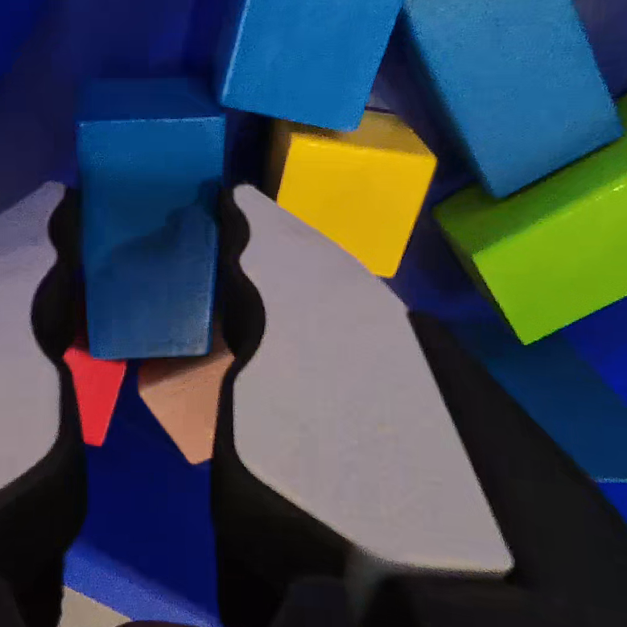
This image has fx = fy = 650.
> In terms of distance from the camera, does the small blue block at (147, 241) exceed the tan block at (187, 412)? Yes or no?
No.
> In terms of distance from the camera, does point (255, 600) exceed point (296, 234)? Yes or no?
Yes.
> In terms of distance from the camera, does point (305, 323) exceed point (363, 15)? Yes or no?
No.
> In terms of distance from the camera, does point (352, 17) exceed point (257, 558)? Yes or no?
Yes.
